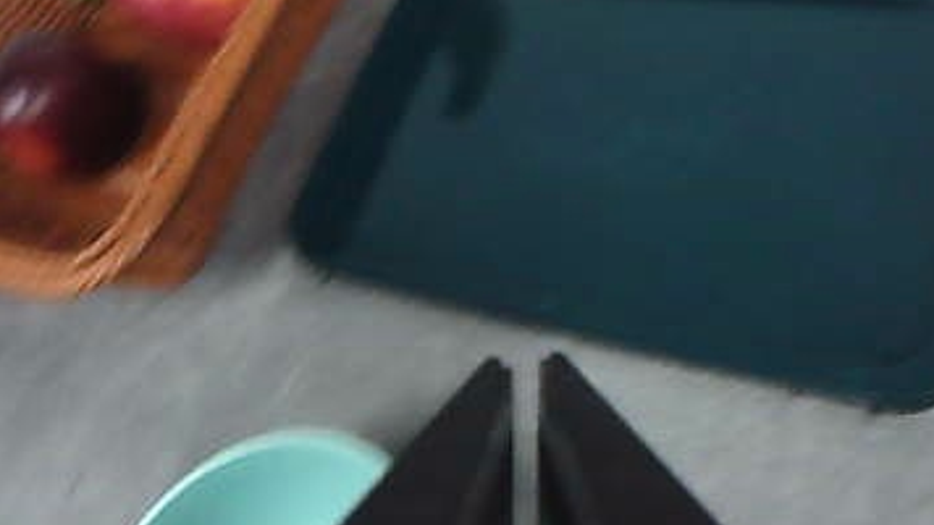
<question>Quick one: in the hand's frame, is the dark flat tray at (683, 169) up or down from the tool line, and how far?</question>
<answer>Down by 10.4cm</answer>
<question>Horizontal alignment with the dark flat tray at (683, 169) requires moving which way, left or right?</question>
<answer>Right</answer>
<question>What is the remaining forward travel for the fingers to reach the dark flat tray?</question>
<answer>Around 29.1cm</answer>
